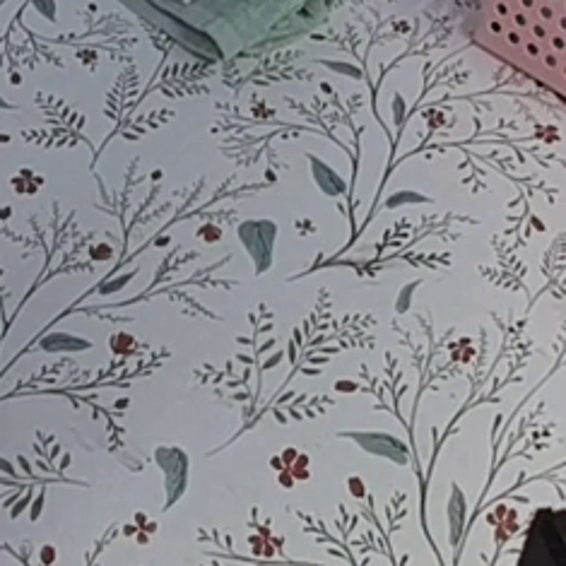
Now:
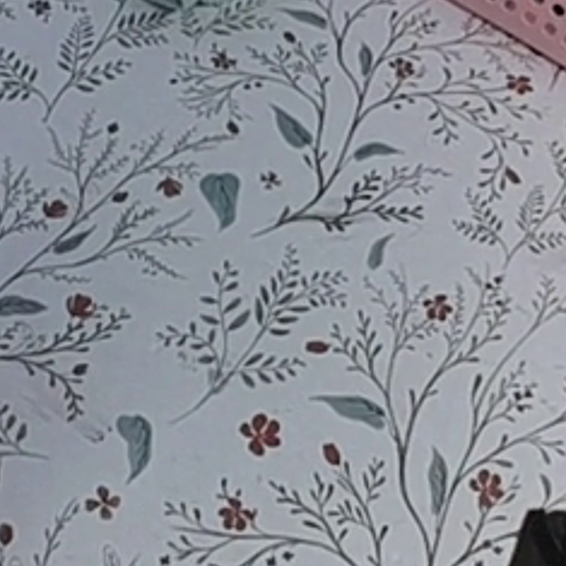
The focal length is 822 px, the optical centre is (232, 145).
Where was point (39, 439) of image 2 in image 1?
[82, 468]
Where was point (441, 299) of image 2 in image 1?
[465, 342]
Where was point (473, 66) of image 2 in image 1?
[502, 115]
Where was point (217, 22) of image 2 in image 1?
[257, 73]
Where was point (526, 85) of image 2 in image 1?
[553, 134]
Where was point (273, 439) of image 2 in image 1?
[301, 472]
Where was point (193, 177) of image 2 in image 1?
[232, 222]
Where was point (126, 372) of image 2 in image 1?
[165, 406]
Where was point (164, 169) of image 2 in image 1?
[205, 215]
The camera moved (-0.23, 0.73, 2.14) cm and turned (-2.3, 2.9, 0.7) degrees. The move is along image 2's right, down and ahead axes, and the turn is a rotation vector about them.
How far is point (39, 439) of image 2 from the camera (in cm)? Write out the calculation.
In image 1: (82, 468)
Lens distortion: too large to triangulate
Depth by eye ≈ 29.7 cm
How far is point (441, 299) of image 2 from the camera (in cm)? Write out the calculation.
In image 1: (465, 342)
Lens distortion: too large to triangulate
Depth by eye ≈ 36.6 cm
